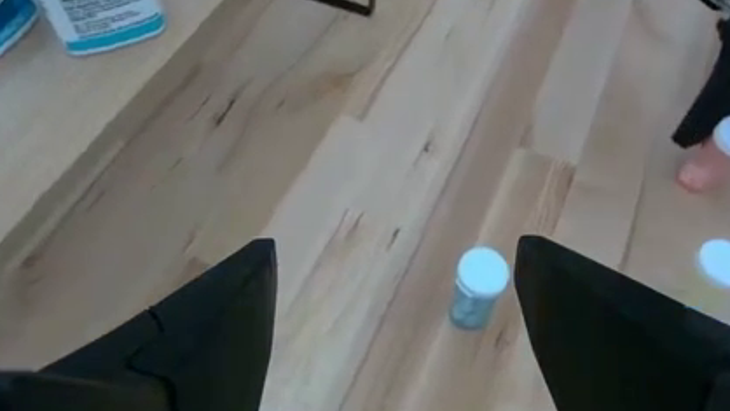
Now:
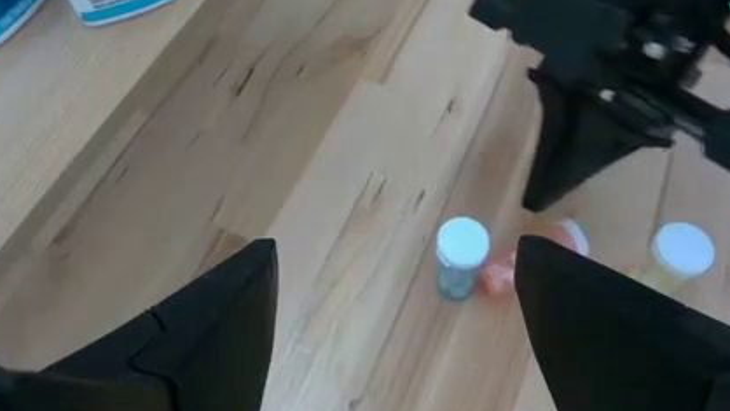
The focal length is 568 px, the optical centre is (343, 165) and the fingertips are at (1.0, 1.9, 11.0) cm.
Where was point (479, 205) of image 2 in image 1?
[452, 246]
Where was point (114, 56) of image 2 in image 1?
[100, 83]
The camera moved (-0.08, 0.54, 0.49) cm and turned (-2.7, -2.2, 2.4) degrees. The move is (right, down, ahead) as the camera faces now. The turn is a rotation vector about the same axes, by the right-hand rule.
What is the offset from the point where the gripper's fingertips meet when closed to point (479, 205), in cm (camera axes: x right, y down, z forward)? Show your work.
Match in image 1: (452, 246)
Lens distortion: small
Without the rotation = (452, 246) rotated by (2.7, 2.2, -2.4) degrees = (477, 214)
Parallax in y = 214 - 205 = 9 px, too small to triangulate
Estimated depth: about 36.8 cm
Right of the camera = (x - centre x) * depth / focal length = (479 - 343) * 36.8 / 568 = 8.8 cm
Down from the camera = (y - centre y) * depth / focal length = (205 - 165) * 36.8 / 568 = 2.6 cm
Offset = (right, down, depth) - fingertips = (8.8, 2.6, 36.8) - (1.0, 1.9, 11.0) = (7.8, 0.7, 25.8) cm
Is that point where the fingertips would close? no
